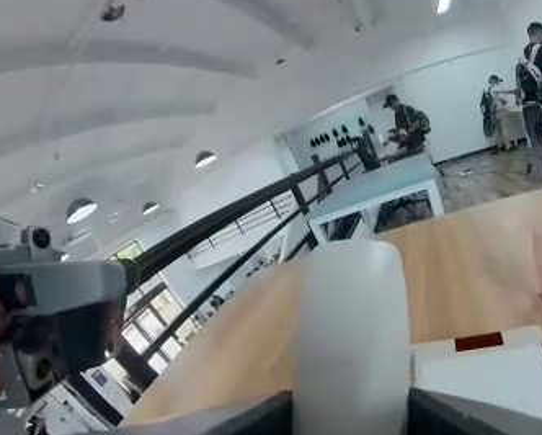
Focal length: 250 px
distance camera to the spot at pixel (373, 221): 2.80 meters
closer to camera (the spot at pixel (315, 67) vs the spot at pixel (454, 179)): The spot at pixel (454, 179)
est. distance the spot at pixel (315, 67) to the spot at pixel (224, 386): 6.20 meters
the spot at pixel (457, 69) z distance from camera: 3.96 meters
